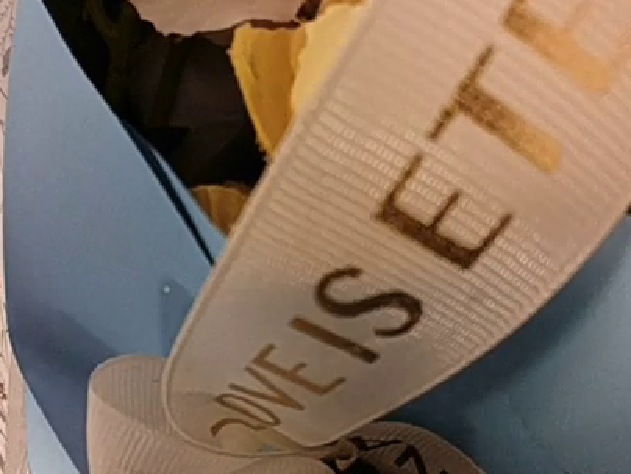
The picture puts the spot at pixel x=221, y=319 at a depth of 6.4 cm.
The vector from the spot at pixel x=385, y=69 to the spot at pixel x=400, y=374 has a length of 3.9 cm.
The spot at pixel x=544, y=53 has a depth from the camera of 4.2 cm.
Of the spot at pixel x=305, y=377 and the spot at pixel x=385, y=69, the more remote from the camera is the spot at pixel x=305, y=377.
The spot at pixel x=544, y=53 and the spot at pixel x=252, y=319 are 4.4 cm apart.
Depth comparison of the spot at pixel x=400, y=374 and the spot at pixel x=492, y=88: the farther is the spot at pixel x=400, y=374.
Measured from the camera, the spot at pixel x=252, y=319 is 6.4 cm away.
